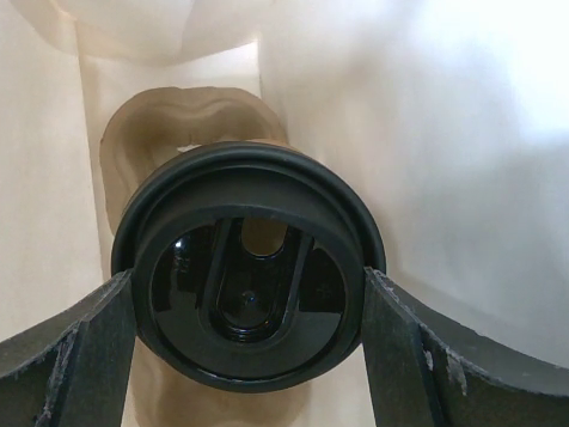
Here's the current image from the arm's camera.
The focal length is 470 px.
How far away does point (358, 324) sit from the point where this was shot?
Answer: 0.146 meters.
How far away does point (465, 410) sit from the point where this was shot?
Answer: 0.077 meters.
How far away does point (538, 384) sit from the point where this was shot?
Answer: 0.065 meters.
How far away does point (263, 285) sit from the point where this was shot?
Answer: 0.145 meters.
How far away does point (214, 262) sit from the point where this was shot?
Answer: 0.139 meters.
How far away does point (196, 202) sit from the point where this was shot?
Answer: 0.131 meters.
